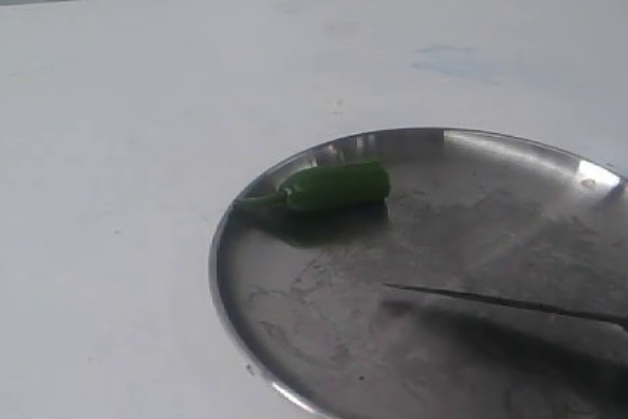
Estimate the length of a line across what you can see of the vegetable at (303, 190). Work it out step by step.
True size ≈ 8.7 cm
Opposite edges: (236, 202), (387, 177)
Size in pixels = √((387 − 236)² + (202 − 177)²) = 153 px
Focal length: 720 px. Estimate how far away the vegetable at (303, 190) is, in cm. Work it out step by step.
Distance from the camera = focal length × true size / size in pixels = 720 × 8.7 / 153 = 40.9 cm
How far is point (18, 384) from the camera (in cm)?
29.8
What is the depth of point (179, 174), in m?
0.43
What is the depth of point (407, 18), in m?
0.69
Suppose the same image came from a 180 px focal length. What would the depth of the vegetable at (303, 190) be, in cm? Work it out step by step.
Distance from the camera = focal length × true size / size in pixels = 180 × 8.7 / 153 = 10.2 cm
